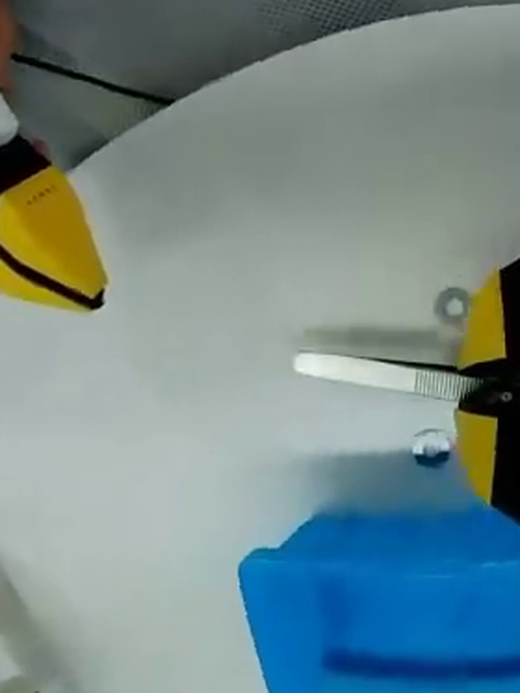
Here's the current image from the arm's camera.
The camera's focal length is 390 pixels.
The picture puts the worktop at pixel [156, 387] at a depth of 21.2 cm.
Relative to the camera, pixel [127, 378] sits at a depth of 22.3 cm.
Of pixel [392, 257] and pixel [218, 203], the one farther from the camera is pixel [218, 203].
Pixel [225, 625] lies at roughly 19.9 cm from the camera.
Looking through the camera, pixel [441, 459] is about 14.4 cm away.
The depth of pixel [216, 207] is 19.1 cm.
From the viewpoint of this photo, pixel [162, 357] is 20.9 cm away.
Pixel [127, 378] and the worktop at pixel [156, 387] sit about 2.4 cm from each other.
